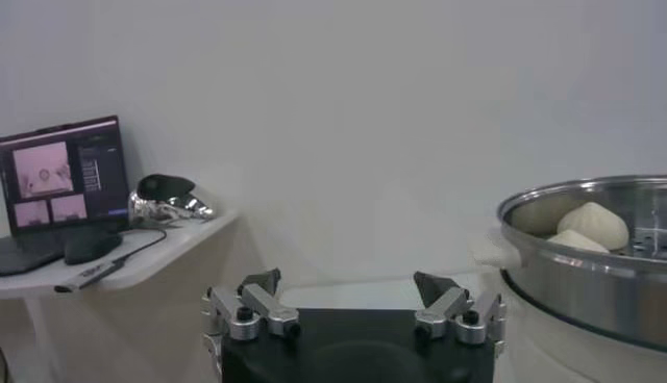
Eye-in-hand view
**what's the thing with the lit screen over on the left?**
It's an open laptop.

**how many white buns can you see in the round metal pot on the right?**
There are two buns visible.

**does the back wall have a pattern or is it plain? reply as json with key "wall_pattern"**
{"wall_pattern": "plain"}

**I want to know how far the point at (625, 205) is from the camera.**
18.1 inches.

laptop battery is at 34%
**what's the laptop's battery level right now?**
34%

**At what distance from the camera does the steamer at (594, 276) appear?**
11.1 inches.

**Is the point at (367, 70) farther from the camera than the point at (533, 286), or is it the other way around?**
I think the point at (367, 70).

